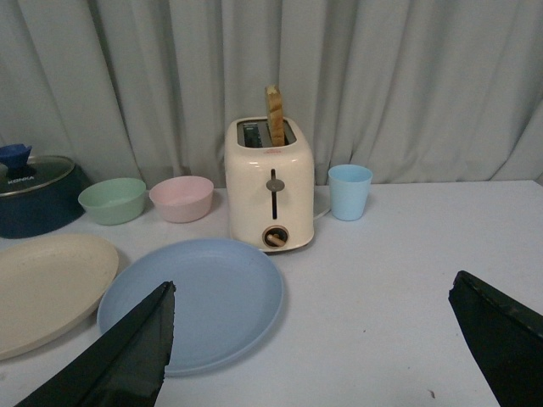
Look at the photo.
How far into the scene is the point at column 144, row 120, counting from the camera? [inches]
24.8 in
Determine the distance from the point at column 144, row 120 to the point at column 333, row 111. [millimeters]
356 mm
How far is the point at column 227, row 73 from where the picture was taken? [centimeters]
57.3 cm
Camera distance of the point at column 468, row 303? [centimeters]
9.2 cm
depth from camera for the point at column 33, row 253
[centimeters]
52.7 cm
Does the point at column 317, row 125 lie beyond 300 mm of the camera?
yep
